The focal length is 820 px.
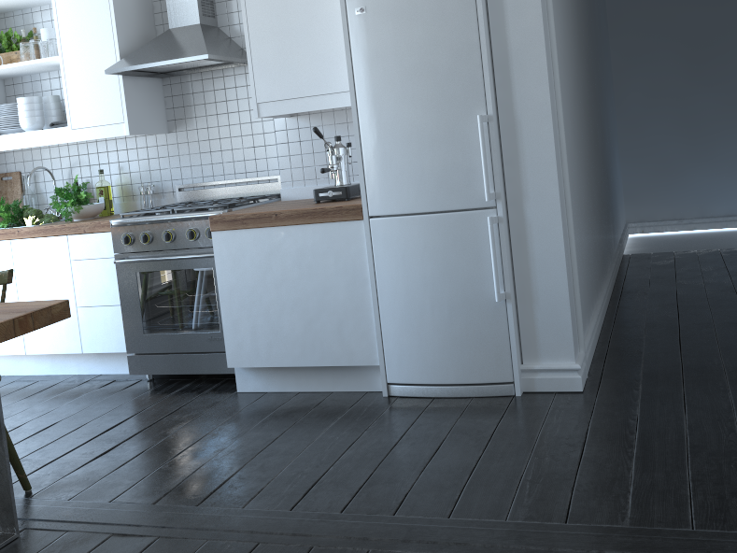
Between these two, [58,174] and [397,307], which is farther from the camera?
[58,174]

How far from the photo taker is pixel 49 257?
4.71 meters

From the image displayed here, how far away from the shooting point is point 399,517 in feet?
8.48

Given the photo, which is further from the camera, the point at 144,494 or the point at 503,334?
the point at 503,334

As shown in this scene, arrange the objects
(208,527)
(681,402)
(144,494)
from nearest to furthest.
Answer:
(208,527) → (144,494) → (681,402)

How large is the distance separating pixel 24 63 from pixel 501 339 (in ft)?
10.4

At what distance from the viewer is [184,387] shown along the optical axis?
435 cm

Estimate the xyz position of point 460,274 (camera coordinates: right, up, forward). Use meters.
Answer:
(0.39, 0.01, 3.53)

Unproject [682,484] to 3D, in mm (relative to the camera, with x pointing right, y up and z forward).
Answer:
(961, -632, 2568)

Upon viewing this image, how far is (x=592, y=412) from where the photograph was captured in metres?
3.30

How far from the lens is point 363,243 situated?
3.69 metres

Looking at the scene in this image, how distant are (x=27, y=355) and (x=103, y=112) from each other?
1.52m

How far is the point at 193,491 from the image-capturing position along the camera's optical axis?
2970 millimetres

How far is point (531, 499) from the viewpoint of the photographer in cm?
260

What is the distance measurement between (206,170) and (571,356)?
2.44 m

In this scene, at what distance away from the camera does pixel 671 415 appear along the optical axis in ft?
10.3

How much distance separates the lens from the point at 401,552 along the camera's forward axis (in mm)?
2371

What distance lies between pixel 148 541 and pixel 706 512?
1.66 meters

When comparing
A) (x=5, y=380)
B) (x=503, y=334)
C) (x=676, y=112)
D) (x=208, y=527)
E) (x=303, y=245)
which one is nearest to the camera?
(x=208, y=527)

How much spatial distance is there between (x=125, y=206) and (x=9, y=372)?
1.18m

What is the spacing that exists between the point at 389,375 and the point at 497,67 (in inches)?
56.7

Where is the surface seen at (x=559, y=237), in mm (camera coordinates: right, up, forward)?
(804, 164, 3451)
